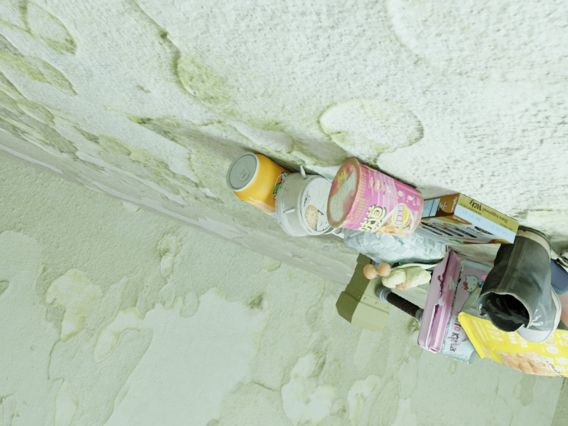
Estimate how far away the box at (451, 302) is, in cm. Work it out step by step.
Edges: (452, 249), (431, 352)
True size parallel to the image plane: about 20.5 cm
Size in the image = sqrt((452 - 431)^2 + (352 - 249)^2) = 105 px
Focal length: about 580 px
Depth = focal length * true size / size in the image = 580 * 20.5 / 105 = 113.2 cm
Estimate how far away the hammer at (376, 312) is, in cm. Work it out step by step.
Edges: (356, 258), (423, 297)
True size parallel to the image plane: about 17.3 cm
Size in the image = sqrt((423 - 356)^2 + (297 - 258)^2) = 78 px
Depth = focal length * true size / size in the image = 580 * 17.3 / 78 = 128.6 cm
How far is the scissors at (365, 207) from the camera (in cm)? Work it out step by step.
Edges: (327, 203), (414, 203)
True size parallel to the image plane: about 13.3 cm
Size in the image = 414 - 327 = 87 px
Depth = focal length * true size / size in the image = 580 * 13.3 / 87 = 88.7 cm
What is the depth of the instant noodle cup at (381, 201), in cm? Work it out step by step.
Edges: (329, 191), (423, 203)
True size parallel to the image plane: about 13.0 cm
Size in the image = sqrt((423 - 329)^2 + (203 - 191)^2) = 95 px
Depth = focal length * true size / size in the image = 580 * 13.0 / 95 = 79.4 cm
